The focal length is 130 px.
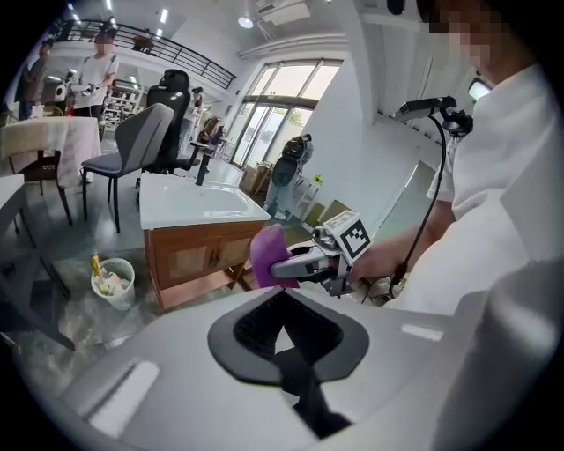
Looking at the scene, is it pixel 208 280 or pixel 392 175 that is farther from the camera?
pixel 392 175

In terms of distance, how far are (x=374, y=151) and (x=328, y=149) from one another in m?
1.18

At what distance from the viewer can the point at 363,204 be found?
2891 millimetres

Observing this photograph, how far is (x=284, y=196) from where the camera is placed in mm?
2668

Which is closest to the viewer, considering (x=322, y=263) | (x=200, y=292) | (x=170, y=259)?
(x=322, y=263)

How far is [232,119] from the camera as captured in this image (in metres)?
5.23

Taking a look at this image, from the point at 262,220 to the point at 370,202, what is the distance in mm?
2976

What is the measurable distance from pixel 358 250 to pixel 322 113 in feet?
14.92

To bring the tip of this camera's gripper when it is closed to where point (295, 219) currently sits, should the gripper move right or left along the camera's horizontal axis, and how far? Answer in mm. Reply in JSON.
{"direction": "right", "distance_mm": 349}

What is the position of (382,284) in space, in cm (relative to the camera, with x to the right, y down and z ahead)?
(226.0, 134.0, 238.7)

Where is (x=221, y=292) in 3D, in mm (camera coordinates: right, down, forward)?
(-621, 703, 1215)

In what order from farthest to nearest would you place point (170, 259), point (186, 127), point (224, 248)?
point (186, 127) > point (224, 248) > point (170, 259)

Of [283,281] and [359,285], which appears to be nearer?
[283,281]

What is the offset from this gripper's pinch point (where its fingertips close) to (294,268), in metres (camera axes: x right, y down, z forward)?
(0.013, 0.017, 0.094)

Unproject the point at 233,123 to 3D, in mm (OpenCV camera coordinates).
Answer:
(-2299, -4864, 5288)

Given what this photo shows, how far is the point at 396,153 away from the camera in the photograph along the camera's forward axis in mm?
2366

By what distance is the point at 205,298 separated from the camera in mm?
1075

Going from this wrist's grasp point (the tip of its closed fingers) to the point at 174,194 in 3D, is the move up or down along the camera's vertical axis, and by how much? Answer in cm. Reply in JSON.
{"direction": "up", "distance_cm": 22.2}

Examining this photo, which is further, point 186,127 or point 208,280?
point 186,127

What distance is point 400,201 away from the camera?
2496 mm

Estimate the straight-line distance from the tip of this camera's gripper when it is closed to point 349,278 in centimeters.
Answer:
17.9

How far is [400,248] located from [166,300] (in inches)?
53.90

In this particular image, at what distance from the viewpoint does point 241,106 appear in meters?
5.04

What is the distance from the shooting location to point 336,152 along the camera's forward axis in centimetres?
309.4

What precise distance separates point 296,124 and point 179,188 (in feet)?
15.59

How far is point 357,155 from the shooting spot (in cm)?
284.3

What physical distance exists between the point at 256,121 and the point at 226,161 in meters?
2.22
